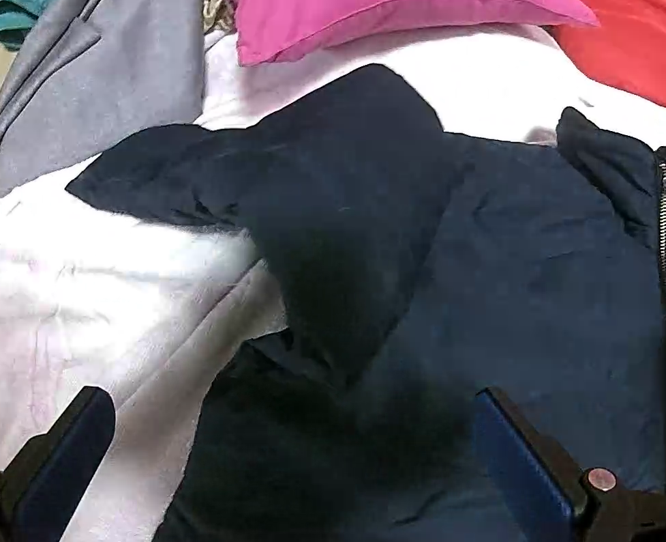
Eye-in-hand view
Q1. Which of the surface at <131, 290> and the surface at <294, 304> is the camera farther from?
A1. surface at <131, 290>

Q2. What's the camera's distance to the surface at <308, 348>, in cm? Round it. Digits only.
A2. 16

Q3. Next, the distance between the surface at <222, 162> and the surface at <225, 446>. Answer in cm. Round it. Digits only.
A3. 12

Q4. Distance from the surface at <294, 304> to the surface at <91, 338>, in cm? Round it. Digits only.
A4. 14

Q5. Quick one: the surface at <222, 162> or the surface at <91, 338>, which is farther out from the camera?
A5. surface at <91, 338>

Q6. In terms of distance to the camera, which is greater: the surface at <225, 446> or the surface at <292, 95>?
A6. surface at <292, 95>

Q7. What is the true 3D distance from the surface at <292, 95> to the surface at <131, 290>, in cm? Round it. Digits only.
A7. 28

